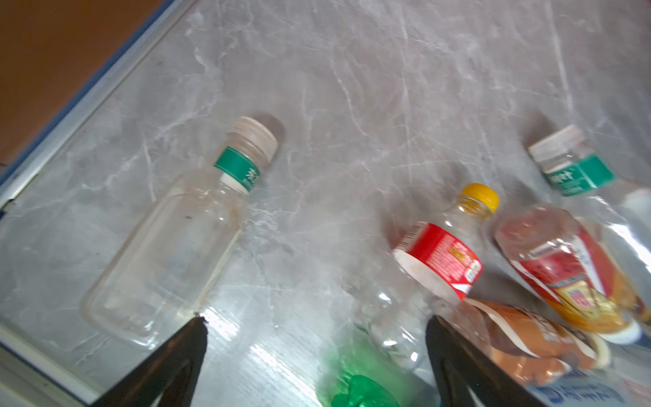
Report the depth value at point (x=447, y=96). Tell me briefly. Answer: Approximately 25.4 centimetres.
Which of point (x=536, y=217) and point (x=540, y=119) is at the front, depth-wise? Tell me briefly. Answer: Going with point (x=536, y=217).
What is the distance between the camera and point (x=216, y=285)? Tell me briefly. Answer: Point (x=216, y=285) sits about 20.5 centimetres away.
distance camera point (x=575, y=120)
Tell me briefly. Answer: Maybe 27.4 centimetres.
Depth of point (x=198, y=38) from the viewer? Tell me briefly. Answer: Roughly 22.6 centimetres.
Give me the depth of point (x=474, y=209). Tell me briefly. Answer: About 20.2 centimetres from the camera.
How far is point (x=447, y=96) away from point (x=575, y=120)? Tell me briefly. Answer: Estimated: 16.9 centimetres.
